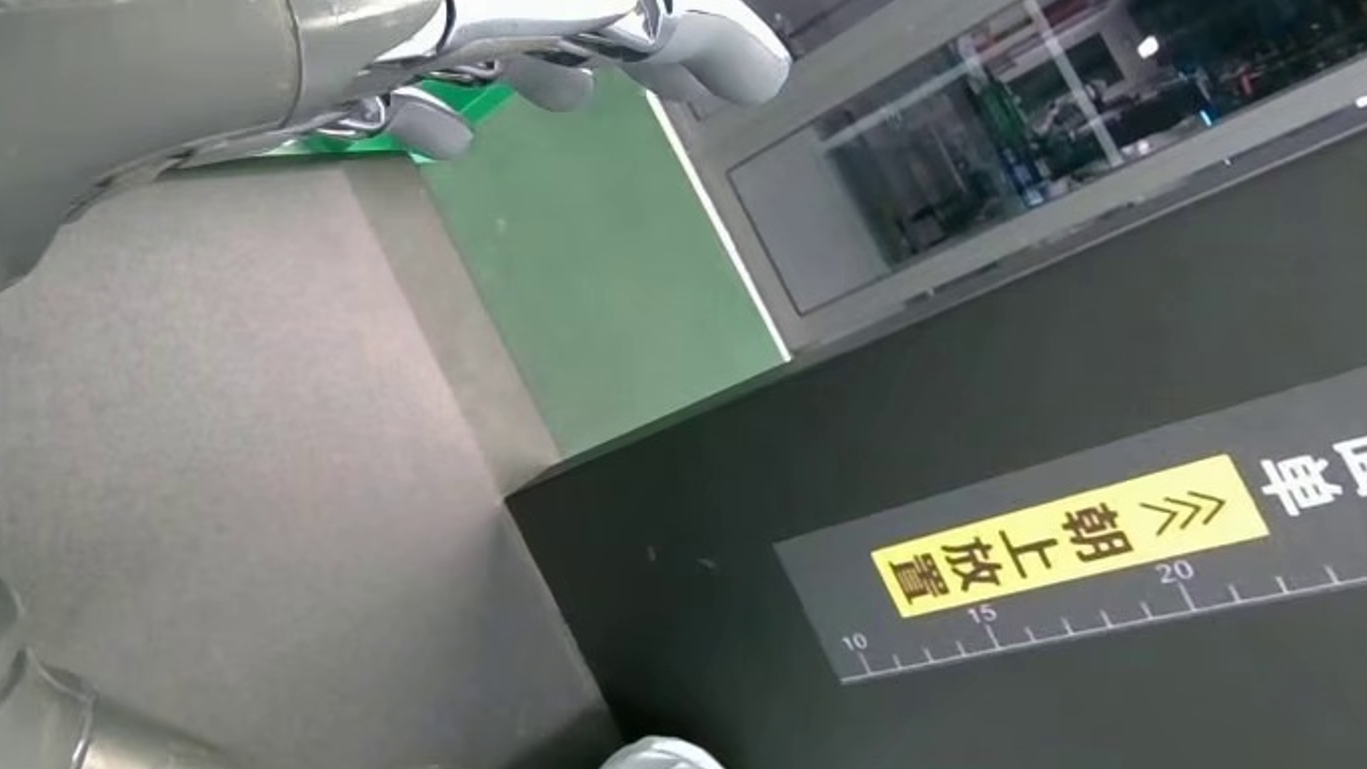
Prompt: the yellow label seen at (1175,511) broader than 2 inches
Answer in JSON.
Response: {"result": false}

